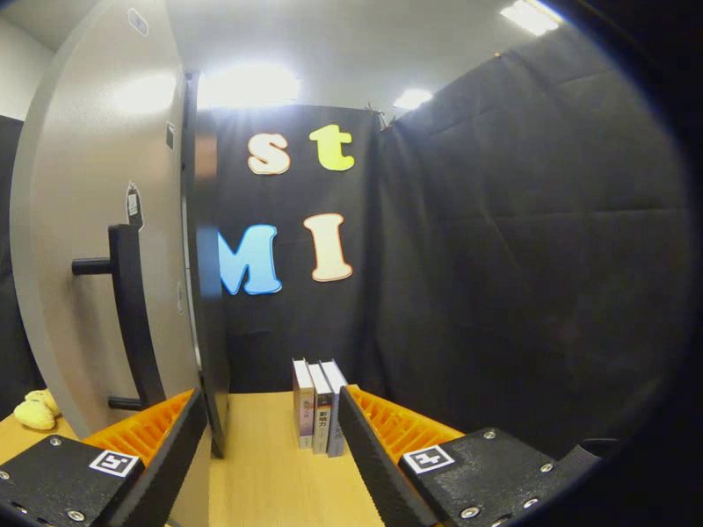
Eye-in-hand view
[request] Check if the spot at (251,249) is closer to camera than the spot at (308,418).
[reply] Nope
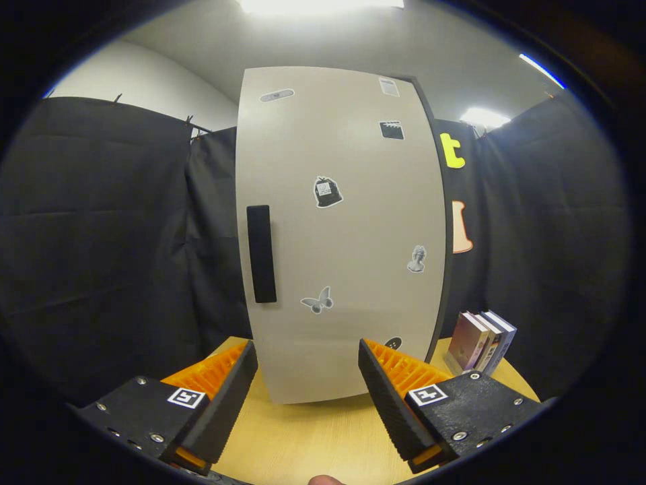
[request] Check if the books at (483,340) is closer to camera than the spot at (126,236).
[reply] Yep
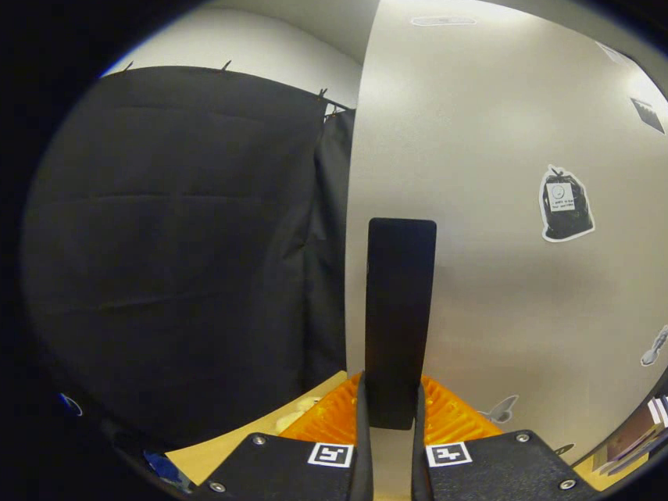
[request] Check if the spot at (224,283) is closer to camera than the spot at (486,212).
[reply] Nope
